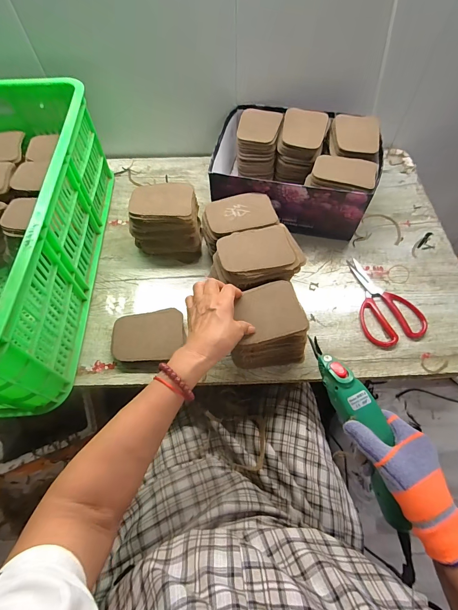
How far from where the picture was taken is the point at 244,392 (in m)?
0.570

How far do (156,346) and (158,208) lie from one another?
0.260 meters

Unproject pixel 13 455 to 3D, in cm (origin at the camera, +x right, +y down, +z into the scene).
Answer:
(-60.0, 42.0, 83.2)

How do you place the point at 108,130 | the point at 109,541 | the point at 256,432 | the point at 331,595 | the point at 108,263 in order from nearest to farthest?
the point at 331,595
the point at 109,541
the point at 256,432
the point at 108,263
the point at 108,130

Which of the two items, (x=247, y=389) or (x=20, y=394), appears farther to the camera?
(x=247, y=389)

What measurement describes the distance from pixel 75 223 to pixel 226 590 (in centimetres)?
56.7

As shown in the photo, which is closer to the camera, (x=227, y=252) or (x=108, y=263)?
(x=227, y=252)

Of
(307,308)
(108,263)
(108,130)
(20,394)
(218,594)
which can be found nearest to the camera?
(218,594)

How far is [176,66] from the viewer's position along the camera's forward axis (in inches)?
25.85

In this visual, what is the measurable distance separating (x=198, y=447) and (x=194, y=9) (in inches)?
32.64

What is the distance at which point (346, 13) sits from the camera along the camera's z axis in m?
0.656

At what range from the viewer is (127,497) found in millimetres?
312

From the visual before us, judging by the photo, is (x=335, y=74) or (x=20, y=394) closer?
(x=20, y=394)

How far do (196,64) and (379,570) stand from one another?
88.2 cm

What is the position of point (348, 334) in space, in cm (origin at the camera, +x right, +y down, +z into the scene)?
(21.4, 5.4, 53.6)

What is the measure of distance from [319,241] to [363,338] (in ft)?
0.781

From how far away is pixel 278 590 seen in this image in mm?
225

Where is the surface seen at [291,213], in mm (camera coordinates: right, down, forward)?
(127, -184, 619)

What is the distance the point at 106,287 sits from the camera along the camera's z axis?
0.597 metres

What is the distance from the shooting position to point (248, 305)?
1.560 feet

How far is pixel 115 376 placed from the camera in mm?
502

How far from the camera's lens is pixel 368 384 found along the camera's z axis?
102.4 cm

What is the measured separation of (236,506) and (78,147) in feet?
2.194
